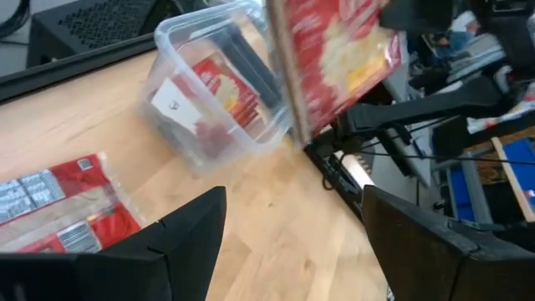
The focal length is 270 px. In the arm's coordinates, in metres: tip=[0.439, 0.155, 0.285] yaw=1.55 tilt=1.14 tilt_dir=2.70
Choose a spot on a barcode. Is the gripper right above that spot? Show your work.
Barcode: pixel (77, 237)
Where the gripper would land: (99, 289)
Error right in the picture ≈ -0.040 m
Error up in the picture ≈ 0.042 m
Picture right, in the arm's axes = (cos(yaw), sin(yaw)) = (cos(1.55), sin(1.55)) = (0.021, 1.000)
Picture up, in the arm's axes = (-sin(yaw), cos(yaw)) = (-1.000, 0.021)
Move = error right · picture right + error up · picture up = -0.040 · (0.021, 1.000) + 0.042 · (-1.000, 0.021) = (-0.043, -0.039) m
Goal = tip + move = (0.439, 0.155) + (-0.043, -0.039) = (0.396, 0.116) m
Length of the move = √((-0.043)² + (-0.039)²) = 0.058 m
Lined up (within 0.02 m)? 0.058 ≥ 0.02, so no
